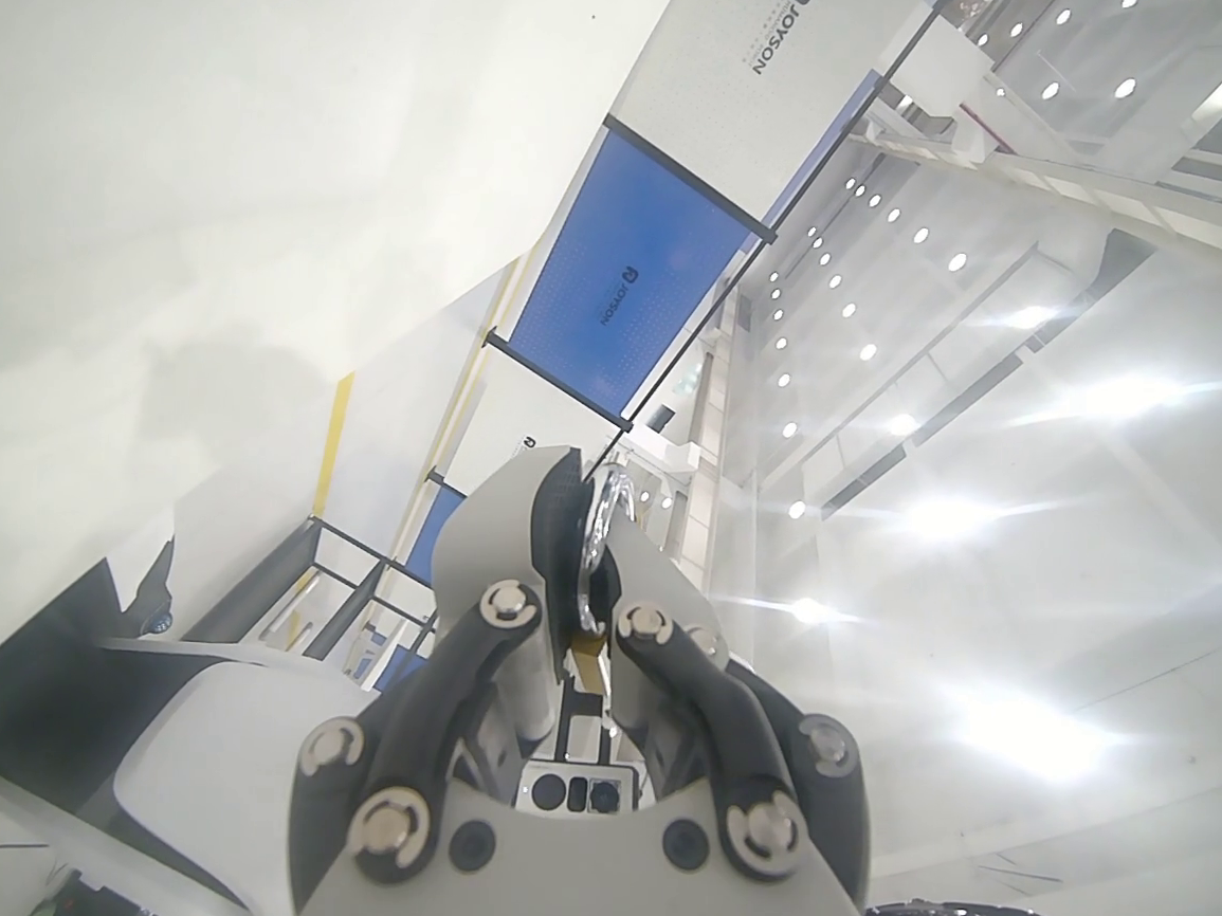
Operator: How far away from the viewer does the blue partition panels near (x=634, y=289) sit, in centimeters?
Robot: Roughly 298.9 cm from the viewpoint.
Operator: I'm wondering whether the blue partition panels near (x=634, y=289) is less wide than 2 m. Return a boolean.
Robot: true
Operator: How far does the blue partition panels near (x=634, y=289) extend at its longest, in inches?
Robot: 55.5 in, roughly.
